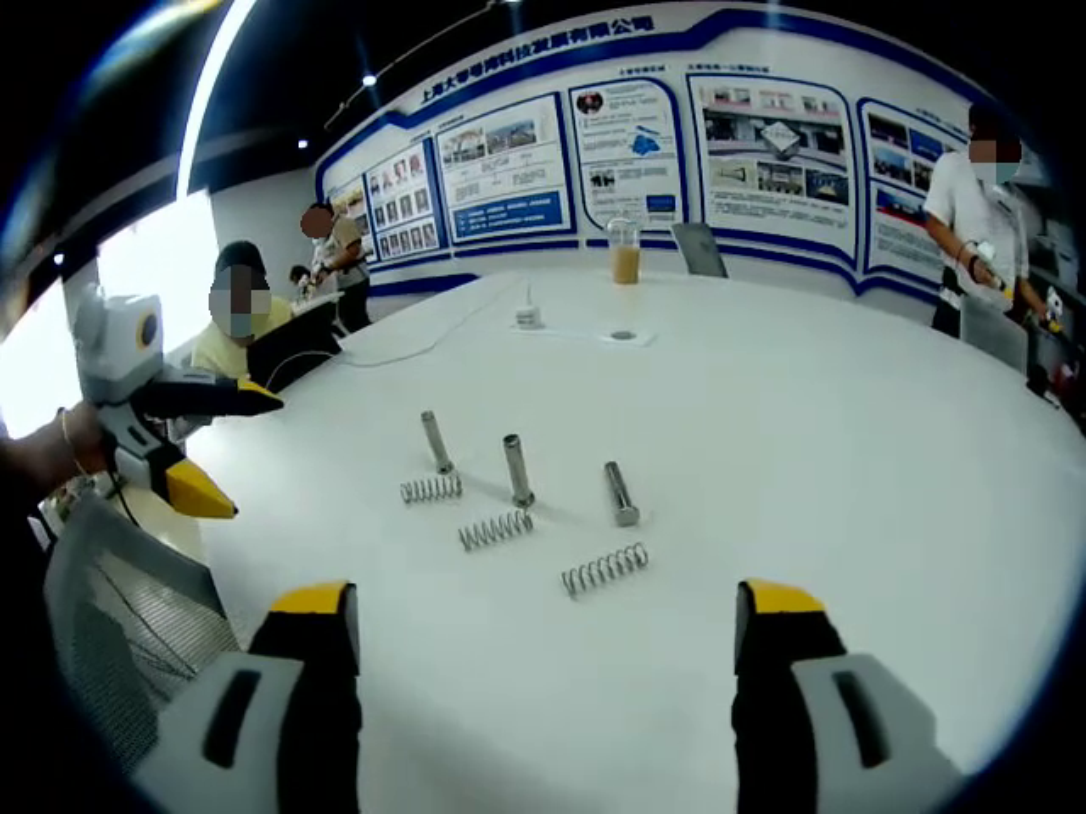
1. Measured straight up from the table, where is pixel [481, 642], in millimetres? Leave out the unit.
0
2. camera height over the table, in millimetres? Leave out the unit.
193
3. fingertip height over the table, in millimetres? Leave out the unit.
74
